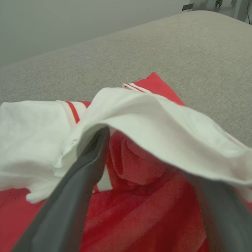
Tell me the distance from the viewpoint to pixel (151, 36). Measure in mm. Around 373 mm
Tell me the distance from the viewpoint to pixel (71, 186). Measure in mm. Around 69 mm
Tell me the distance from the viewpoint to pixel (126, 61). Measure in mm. Around 297 mm
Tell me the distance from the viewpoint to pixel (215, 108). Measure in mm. Around 235 mm
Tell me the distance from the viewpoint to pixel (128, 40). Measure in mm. Around 356 mm
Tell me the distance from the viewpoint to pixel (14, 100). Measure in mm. Around 231 mm
